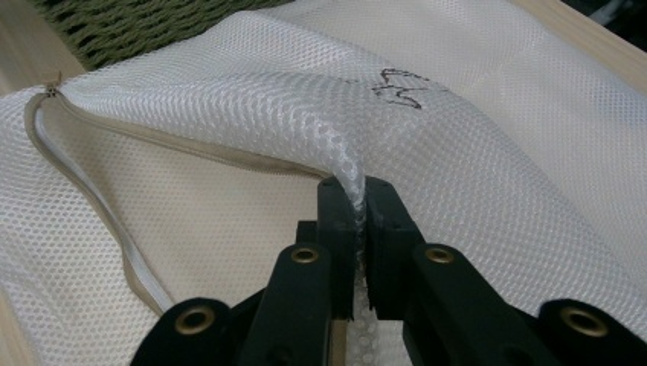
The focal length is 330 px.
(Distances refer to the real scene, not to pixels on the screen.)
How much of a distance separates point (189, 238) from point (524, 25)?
35.9cm

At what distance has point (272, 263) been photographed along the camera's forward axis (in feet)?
0.73

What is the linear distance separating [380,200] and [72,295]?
0.21 metres

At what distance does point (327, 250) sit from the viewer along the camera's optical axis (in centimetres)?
7.2

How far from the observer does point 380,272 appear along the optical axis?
78 millimetres

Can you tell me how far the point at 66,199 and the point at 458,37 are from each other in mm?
353

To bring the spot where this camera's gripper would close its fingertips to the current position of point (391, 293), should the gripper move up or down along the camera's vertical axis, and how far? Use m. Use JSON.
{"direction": "down", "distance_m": 0.020}

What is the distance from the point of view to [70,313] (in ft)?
0.65

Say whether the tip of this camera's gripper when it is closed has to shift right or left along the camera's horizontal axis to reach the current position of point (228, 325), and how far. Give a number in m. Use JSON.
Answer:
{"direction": "left", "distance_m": 0.025}

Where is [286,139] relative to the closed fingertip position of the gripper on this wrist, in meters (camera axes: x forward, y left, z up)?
(0.007, 0.022, 0.022)

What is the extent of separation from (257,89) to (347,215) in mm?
74

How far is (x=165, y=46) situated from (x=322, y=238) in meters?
0.26

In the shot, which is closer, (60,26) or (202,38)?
(60,26)

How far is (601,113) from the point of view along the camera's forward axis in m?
0.29

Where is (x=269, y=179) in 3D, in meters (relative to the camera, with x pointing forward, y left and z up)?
(0.248, 0.040, 0.002)

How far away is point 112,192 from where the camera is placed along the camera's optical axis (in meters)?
0.23

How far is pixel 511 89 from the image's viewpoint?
0.30 meters

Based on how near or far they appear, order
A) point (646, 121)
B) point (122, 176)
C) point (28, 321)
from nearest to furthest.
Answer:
point (28, 321) → point (122, 176) → point (646, 121)

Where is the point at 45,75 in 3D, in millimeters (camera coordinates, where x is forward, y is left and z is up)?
(280, 236, 91)

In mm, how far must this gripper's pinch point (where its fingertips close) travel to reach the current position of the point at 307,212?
128

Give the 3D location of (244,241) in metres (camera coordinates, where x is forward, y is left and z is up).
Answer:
(0.228, 0.054, -0.041)

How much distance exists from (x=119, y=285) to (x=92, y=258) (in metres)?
0.03

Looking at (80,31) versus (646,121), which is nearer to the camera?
(80,31)

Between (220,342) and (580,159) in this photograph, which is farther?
(580,159)

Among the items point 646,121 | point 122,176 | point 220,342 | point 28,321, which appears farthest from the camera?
point 646,121

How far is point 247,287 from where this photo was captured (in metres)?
0.21

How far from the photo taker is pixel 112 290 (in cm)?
20.7
